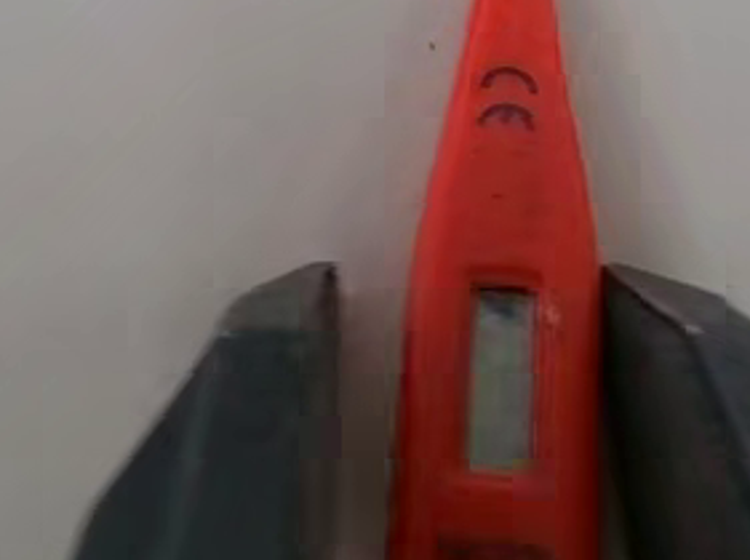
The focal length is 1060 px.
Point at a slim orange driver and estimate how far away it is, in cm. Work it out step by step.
Pixel: (497, 404)
Endpoints: (408, 328), (597, 339)
Apparent size = √((597 - 408)² + (339 - 328)²) = 189 px
Physical size ≈ 1.7 cm
Distance from the camera = focal length · physical size / apparent size = 1060 · 1.7 / 189 = 9.5 cm
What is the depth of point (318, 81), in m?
0.10
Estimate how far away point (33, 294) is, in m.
0.10
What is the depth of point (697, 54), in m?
0.10
